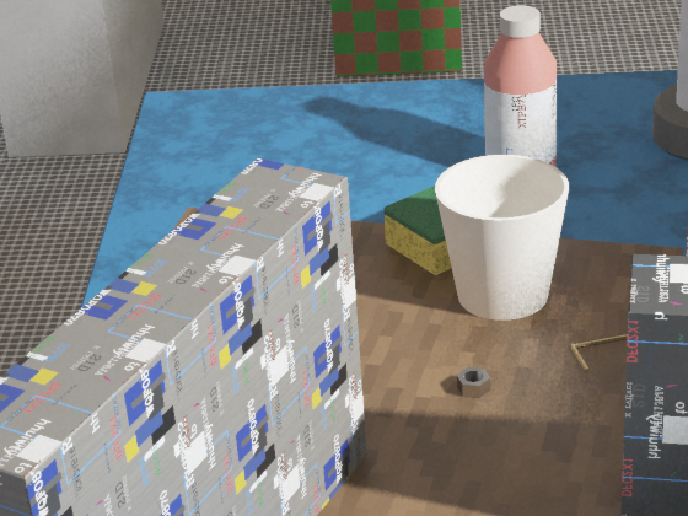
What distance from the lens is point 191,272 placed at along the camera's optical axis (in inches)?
33.18

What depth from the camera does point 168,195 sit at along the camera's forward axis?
132.0cm

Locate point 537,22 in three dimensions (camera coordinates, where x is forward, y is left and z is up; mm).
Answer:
(1245, -146, 177)

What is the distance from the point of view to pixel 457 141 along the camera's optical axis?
136.8 cm

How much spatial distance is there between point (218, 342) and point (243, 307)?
0.086ft

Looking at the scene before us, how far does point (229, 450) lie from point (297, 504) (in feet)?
0.333

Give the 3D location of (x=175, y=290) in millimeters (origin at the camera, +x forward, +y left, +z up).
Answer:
(829, 85, -16)

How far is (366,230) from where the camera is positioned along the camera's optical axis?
1.255 meters

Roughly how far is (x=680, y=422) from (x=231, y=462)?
243 millimetres

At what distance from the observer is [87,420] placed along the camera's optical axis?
742 mm

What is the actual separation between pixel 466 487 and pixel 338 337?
0.415 feet

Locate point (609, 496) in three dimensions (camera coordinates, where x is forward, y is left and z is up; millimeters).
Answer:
(976, -157, -141)

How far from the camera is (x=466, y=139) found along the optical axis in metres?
1.370

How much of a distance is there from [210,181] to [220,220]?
1.492 feet

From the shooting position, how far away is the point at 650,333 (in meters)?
0.865

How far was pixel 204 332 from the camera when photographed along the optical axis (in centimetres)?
81.6

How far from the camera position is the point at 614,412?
3.428ft
